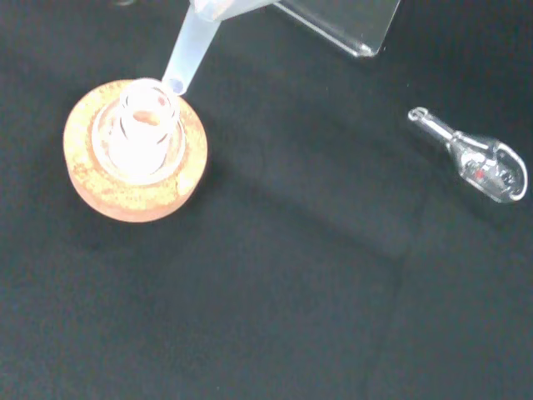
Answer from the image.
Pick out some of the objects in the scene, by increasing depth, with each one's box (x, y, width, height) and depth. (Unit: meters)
round cork stand: [63, 80, 144, 142], 0.281 m
clear glass flask: [408, 107, 120, 96], 0.388 m
clear plastic tray: [276, 0, 125, 57], 0.403 m

